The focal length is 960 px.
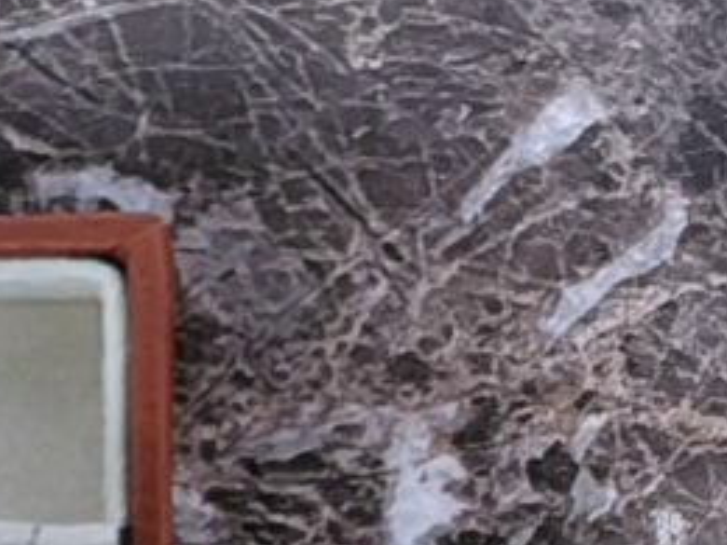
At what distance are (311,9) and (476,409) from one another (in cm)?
4.8

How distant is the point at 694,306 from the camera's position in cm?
11.0

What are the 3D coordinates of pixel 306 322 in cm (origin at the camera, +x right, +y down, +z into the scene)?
(-0.6, 0.5, 10.2)

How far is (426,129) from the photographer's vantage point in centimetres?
10.7

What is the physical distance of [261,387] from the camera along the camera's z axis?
10.0 centimetres

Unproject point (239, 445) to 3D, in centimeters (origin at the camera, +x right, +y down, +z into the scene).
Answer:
(-1.3, 1.8, 9.9)

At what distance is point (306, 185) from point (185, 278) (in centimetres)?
1.6

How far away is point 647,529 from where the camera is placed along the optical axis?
0.345 ft

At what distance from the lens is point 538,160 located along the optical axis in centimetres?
10.9

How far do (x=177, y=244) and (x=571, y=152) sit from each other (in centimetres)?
4.6

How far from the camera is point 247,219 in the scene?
10.2 cm

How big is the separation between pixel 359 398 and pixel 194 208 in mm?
27

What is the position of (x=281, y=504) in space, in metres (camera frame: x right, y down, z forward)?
(-0.008, 0.024, 0.099)

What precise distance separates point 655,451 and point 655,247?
23 mm

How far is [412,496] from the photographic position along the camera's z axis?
0.332 feet

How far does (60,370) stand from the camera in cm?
9.2

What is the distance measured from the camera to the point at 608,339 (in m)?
0.107
